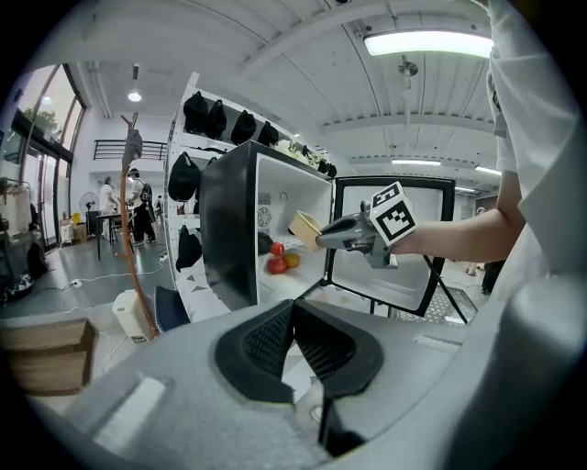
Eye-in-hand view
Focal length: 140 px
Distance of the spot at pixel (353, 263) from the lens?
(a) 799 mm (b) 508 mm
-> b
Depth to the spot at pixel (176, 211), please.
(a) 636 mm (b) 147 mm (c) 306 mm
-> a
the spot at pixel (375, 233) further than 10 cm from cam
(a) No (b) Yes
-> b
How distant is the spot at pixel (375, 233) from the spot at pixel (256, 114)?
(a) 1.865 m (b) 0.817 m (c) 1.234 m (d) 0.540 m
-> c
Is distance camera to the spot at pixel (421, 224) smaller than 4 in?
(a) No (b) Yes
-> a
